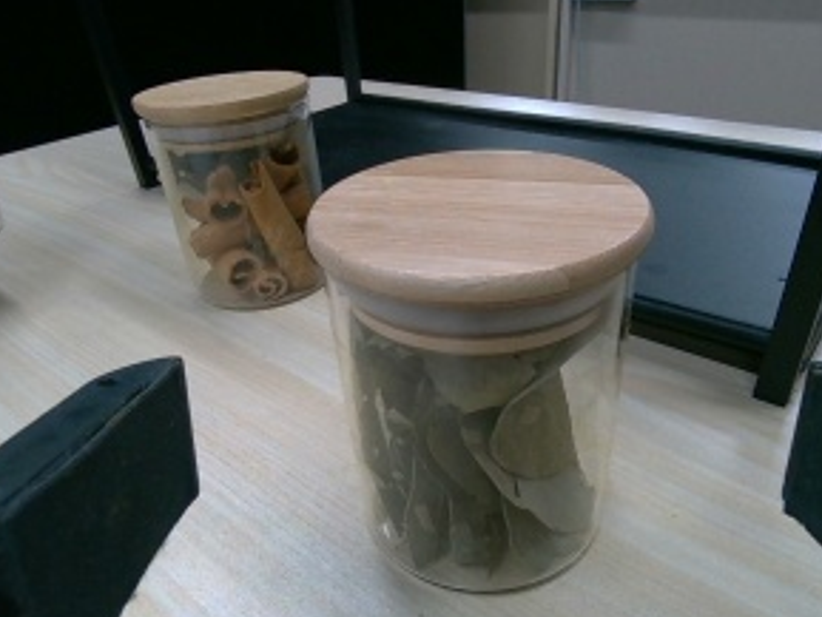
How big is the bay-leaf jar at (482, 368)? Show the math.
Physical size ≈ 10.2 cm
Endpoints: (482, 152), (482, 589)
Size in pixels = 589 - 152 = 437 px
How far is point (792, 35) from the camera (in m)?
1.367
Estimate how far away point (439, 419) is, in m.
0.119
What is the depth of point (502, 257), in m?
0.104
